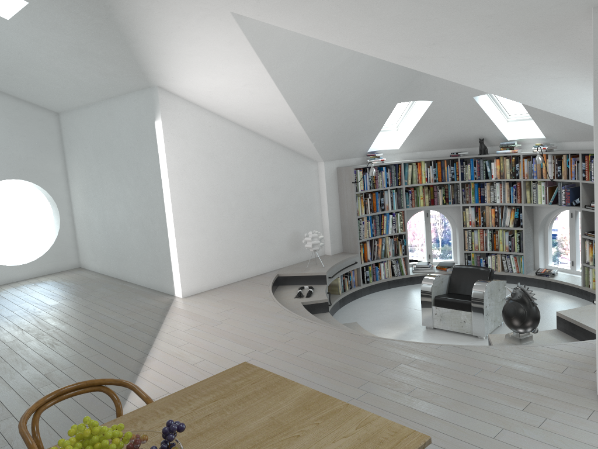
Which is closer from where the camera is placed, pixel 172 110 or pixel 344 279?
pixel 172 110

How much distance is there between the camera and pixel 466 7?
3364mm

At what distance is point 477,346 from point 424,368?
1.98 feet

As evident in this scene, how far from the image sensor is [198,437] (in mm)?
1846

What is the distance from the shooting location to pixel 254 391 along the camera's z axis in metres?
2.15

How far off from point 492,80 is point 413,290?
466 cm

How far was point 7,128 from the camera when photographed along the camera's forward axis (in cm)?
807

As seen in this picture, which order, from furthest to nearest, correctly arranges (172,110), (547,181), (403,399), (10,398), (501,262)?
(501,262), (547,181), (172,110), (10,398), (403,399)

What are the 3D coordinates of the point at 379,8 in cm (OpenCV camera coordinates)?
(56, -139, 358)

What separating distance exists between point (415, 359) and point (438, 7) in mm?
2645

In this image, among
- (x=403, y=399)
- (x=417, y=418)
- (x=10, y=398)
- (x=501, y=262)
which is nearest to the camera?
(x=417, y=418)

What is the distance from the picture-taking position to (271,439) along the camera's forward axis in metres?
1.79

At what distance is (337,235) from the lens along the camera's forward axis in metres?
8.26

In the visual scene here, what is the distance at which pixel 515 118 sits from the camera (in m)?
7.95

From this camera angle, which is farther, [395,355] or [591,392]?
[395,355]

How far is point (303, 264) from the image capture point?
7.71 m

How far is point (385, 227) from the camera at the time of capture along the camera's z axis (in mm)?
8364

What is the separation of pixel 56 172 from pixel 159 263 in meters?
3.14

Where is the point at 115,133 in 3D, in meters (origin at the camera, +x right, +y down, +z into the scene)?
(-2.53, -1.05, 7.15)

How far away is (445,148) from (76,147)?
5.99 meters

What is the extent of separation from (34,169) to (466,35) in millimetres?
7221

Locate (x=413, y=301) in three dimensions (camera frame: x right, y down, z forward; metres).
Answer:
(1.71, 1.39, 7.72)
